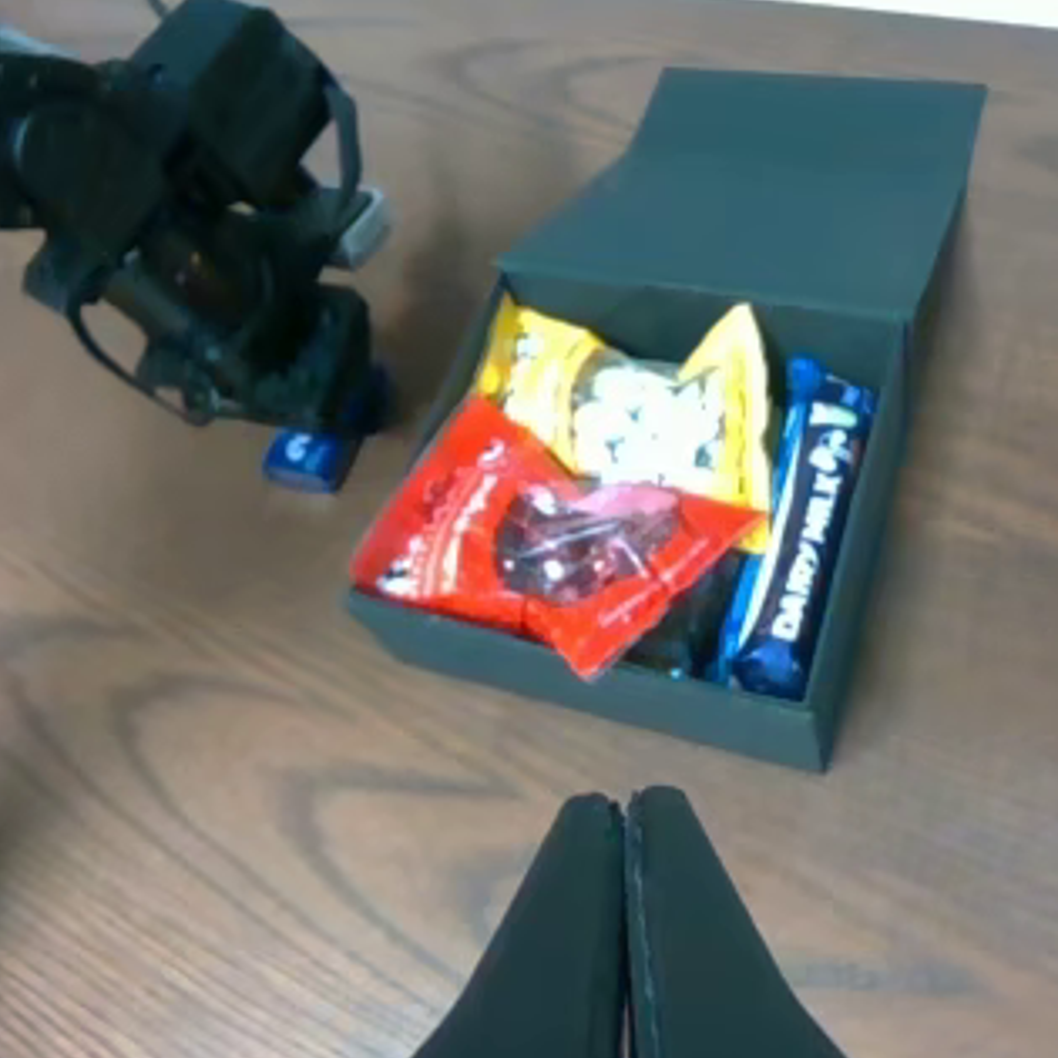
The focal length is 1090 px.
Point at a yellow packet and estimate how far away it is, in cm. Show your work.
Location: (643, 424)
Endpoints: (491, 398), (766, 410)
Apparent span = √((766 - 491)² + (410 - 398)²) = 275 px
Real span ≈ 13.2 cm
Distance = focal length · real span / apparent span = 1090 · 13.2 / 275 = 52.3 cm
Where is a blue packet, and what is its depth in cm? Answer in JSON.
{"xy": [770, 629], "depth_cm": 44.1}
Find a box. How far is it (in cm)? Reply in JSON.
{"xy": [777, 196], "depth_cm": 59.3}
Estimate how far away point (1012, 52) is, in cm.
64.8
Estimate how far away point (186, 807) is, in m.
0.504
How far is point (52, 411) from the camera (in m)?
0.659
